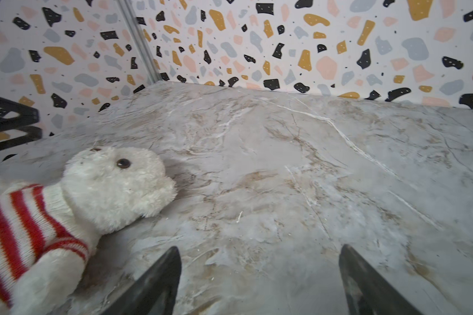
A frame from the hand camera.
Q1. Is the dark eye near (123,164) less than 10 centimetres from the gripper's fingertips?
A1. No.

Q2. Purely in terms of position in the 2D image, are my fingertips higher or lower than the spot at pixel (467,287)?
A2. Higher.

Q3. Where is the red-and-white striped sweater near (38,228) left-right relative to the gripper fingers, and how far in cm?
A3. Left: 22.7 centimetres.

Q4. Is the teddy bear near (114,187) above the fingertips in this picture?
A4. Yes.

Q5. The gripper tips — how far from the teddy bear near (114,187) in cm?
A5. Approx. 24.0 centimetres.

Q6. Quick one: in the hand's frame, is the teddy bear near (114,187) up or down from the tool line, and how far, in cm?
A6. Down: 6.6 centimetres.

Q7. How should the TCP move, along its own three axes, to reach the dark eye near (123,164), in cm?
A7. Left: 18.3 centimetres / down: 4.8 centimetres / forward: 16.0 centimetres.

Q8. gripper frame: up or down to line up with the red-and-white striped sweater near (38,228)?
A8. Down.

